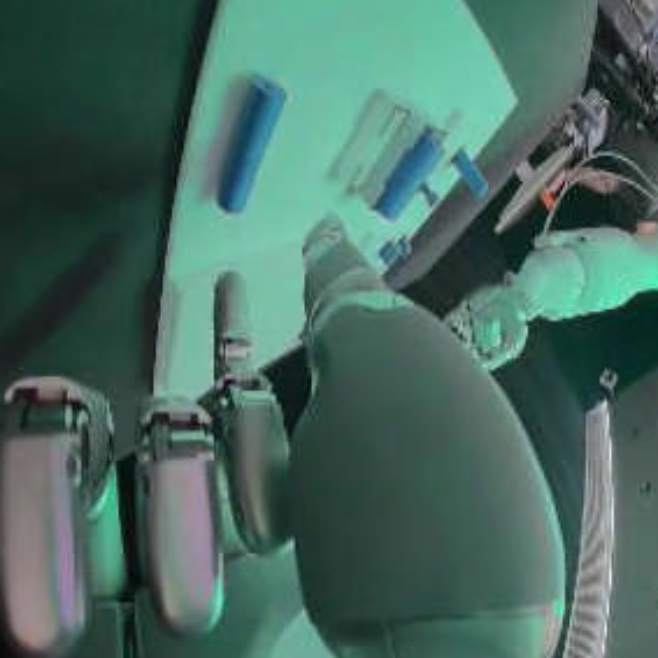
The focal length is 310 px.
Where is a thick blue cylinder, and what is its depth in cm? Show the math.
Location: (261, 110)
Edge pixels: (228, 210), (271, 82)
Size in pixels = sqrt((271 - 228)**2 + (210 - 82)**2) = 135 px
Real size ~ 4.8 cm
Distance from the camera = focal length * real size / size in pixels = 310 * 4.8 / 135 = 11.0 cm
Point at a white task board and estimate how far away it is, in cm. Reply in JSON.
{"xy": [308, 29], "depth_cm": 9.8}
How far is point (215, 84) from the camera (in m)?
0.10
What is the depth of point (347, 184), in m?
0.19
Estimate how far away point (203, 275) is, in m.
0.18
